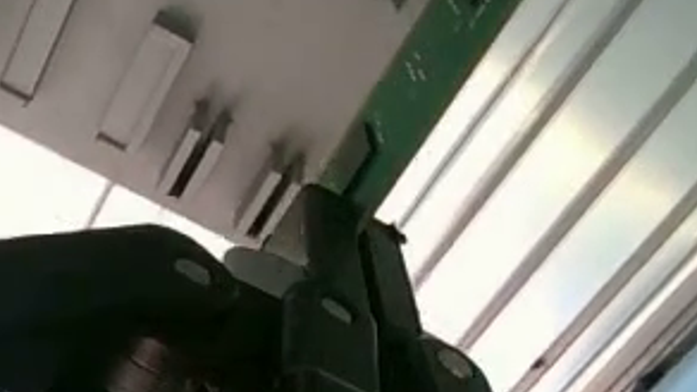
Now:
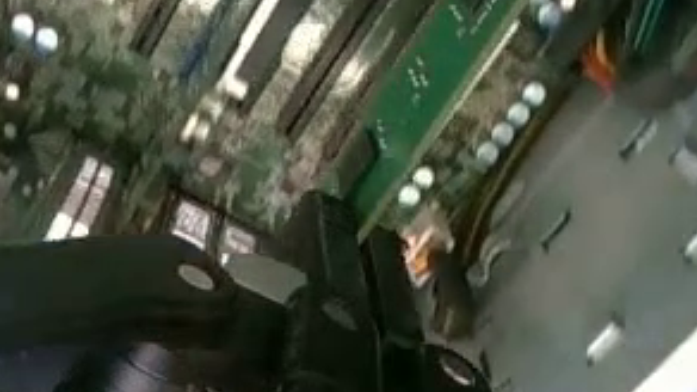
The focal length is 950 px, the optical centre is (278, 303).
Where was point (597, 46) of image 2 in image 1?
out of view
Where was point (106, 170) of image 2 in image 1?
out of view
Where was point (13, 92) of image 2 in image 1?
out of view
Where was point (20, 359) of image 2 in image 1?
on the gripper
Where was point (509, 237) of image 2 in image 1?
out of view
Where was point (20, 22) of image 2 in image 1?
out of view
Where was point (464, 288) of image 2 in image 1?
out of view
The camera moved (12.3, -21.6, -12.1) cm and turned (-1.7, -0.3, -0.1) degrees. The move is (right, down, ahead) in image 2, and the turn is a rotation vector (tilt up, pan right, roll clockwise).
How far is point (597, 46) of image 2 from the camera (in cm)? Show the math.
In image 1: out of view, so can't triangulate
Estimated depth ≈ 30.9 cm
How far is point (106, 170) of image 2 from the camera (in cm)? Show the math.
In image 1: out of view, so can't triangulate
Estimated depth ≈ 35.4 cm
